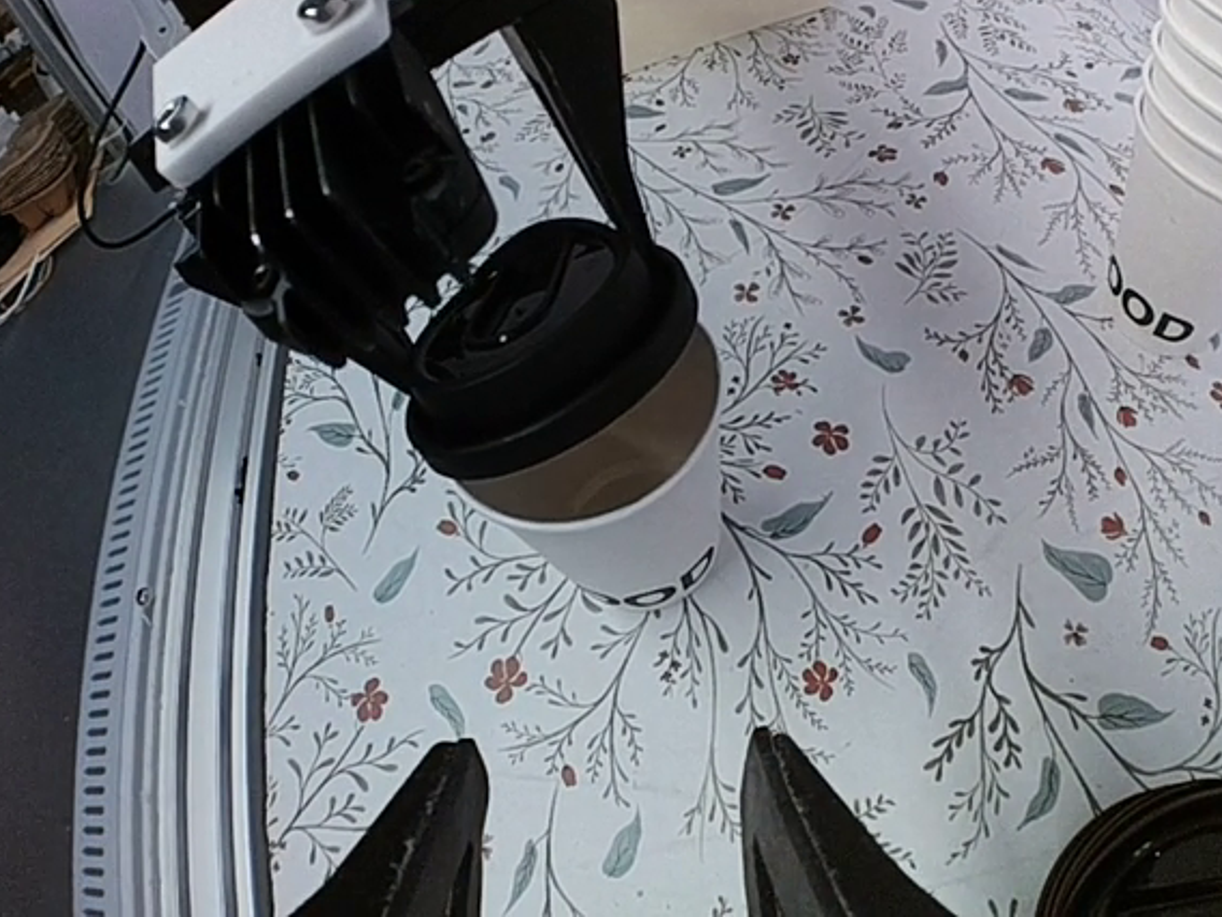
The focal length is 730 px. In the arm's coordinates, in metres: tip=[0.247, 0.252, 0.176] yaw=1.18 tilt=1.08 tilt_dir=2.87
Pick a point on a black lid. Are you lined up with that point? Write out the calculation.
Black lid: at (575, 315)
Spot straight below the gripper: (717, 818)
Error right in the image ≈ -0.009 m
Error up in the image ≈ 0.100 m
Image right, in the arm's axes = (cos(yaw), sin(yaw)) = (cos(1.18), sin(1.18)) = (0.381, 0.925)
Image up, in the arm's axes = (-sin(yaw), cos(yaw)) = (-0.925, 0.381)
Move = error right · image right + error up · image up = -0.009 · (0.381, 0.925) + 0.100 · (-0.925, 0.381) = (-0.096, 0.030) m
New position = tip + move = (0.247, 0.252) + (-0.096, 0.030) = (0.151, 0.282) m
Length of the move = √((-0.096)² + 0.030²) = 0.101 m
Lined up (within 0.02 m)? 0.101 ≥ 0.02, so no
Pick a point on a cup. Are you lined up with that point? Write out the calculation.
Cup: at (1190, 248)
Spot straight below the gripper: (717, 818)
Error right in the image ≈ 0.222 m
Error up in the image ≈ 0.160 m
Image right, in the arm's axes = (cos(yaw), sin(yaw)) = (cos(1.18), sin(1.18)) = (0.381, 0.925)
Image up, in the arm's axes = (-sin(yaw), cos(yaw)) = (-0.925, 0.381)
Move = error right · image right + error up · image up = 0.222 · (0.381, 0.925) + 0.160 · (-0.925, 0.381) = (-0.063, 0.266) m
New position = tip + move = (0.247, 0.252) + (-0.063, 0.266) = (0.184, 0.518) m
Length of the move = √((-0.063)² + 0.266²) = 0.273 m
Lined up (within 0.02 m)? 0.273 ≥ 0.02, so no
